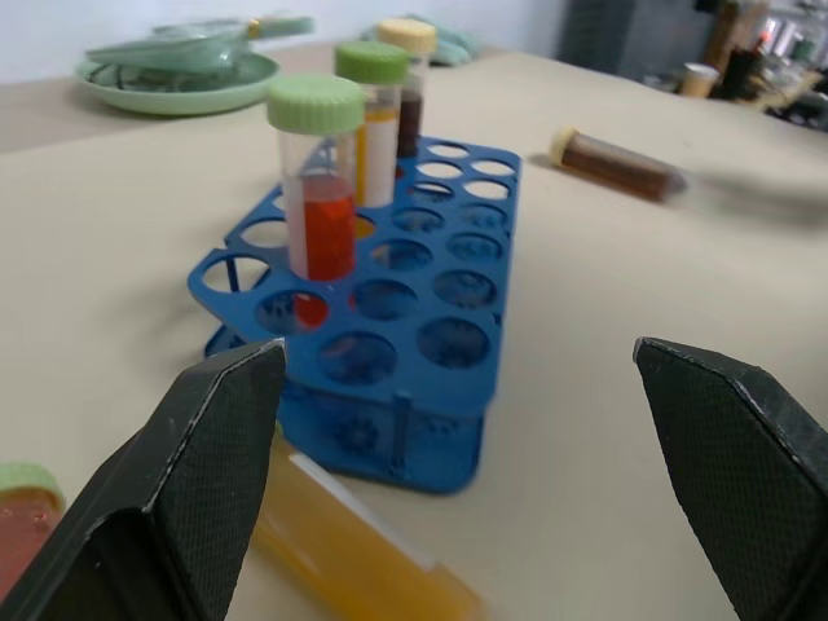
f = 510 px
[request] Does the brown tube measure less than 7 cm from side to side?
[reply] Yes
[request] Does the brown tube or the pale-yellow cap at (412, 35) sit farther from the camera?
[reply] The brown tube
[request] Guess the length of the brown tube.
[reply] 11.0 cm
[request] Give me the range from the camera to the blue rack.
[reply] 16.6 cm
